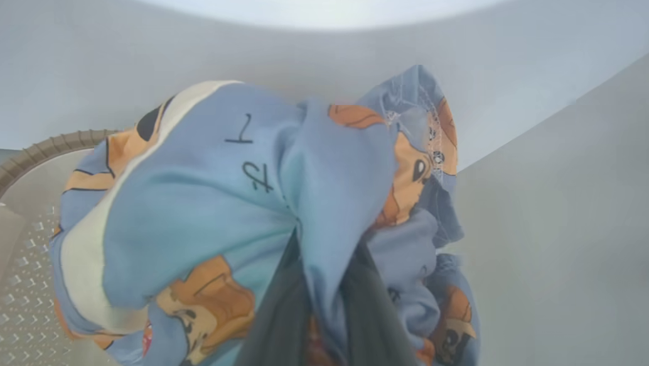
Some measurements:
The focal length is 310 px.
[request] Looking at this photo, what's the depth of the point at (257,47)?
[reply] ~7.1 in
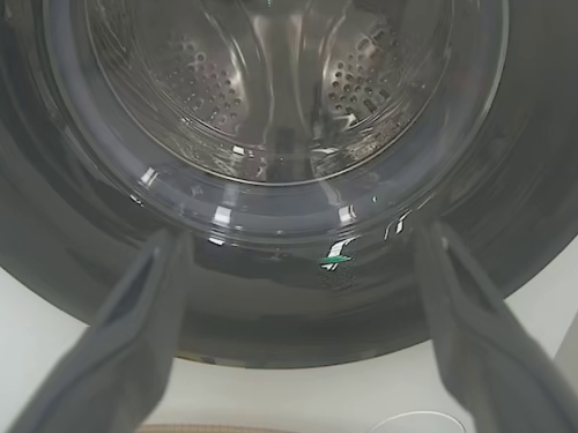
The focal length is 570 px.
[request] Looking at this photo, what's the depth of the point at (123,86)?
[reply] ~15.3 in
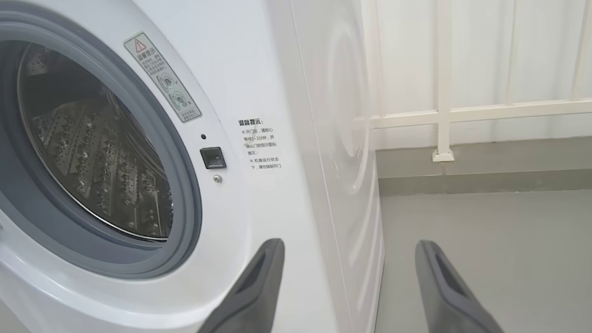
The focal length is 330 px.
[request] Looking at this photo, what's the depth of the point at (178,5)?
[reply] ~10.2 in
